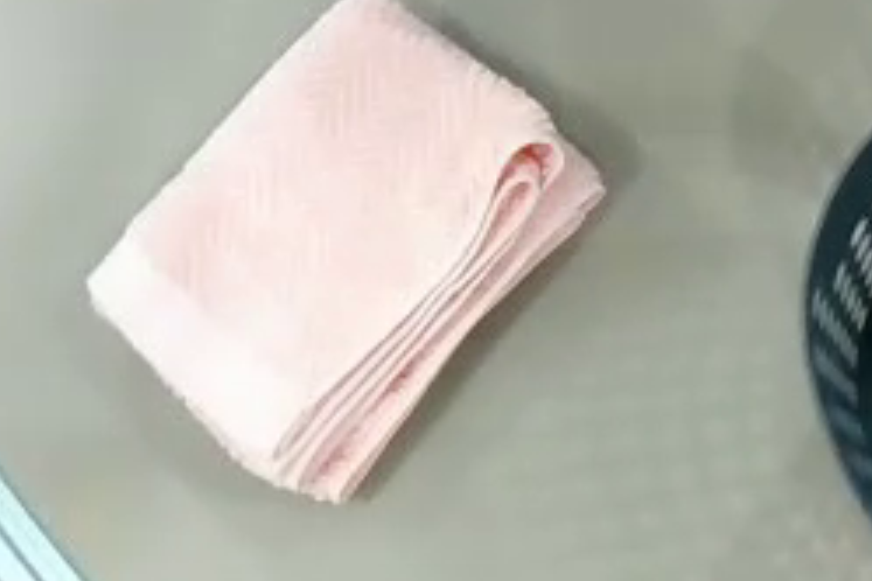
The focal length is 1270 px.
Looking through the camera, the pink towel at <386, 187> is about 693 mm away.
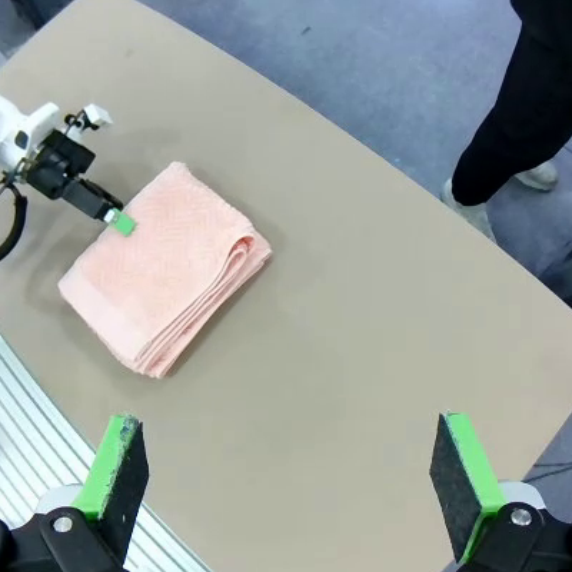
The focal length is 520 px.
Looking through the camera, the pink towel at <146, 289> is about 681 mm away.
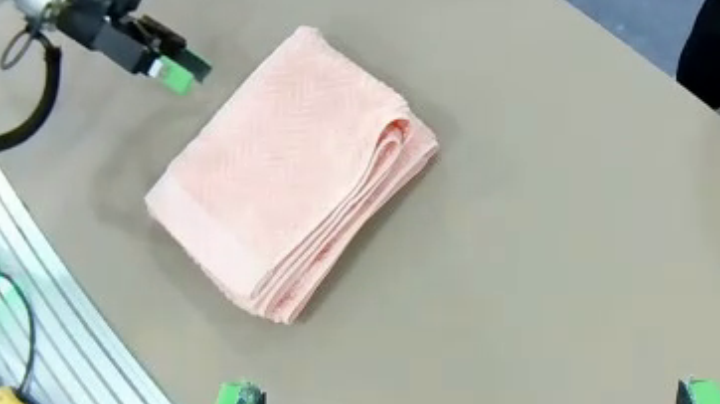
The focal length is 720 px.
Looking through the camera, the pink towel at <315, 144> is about 693 mm away.
